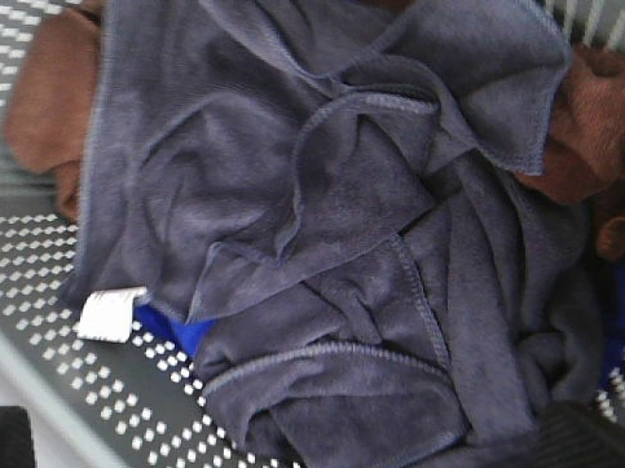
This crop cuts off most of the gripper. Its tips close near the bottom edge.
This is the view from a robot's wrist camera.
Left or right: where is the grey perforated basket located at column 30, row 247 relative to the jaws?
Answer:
left
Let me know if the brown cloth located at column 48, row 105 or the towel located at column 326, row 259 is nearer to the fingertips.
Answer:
towel
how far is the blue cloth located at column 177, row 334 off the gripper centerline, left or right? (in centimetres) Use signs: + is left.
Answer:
5.8
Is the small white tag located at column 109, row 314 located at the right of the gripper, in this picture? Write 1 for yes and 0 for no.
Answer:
0
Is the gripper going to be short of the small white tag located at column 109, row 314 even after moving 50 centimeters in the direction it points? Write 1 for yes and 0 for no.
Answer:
0
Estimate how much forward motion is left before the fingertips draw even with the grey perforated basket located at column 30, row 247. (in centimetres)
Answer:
24.9
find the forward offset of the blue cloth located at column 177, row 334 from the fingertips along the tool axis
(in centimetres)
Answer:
23.1
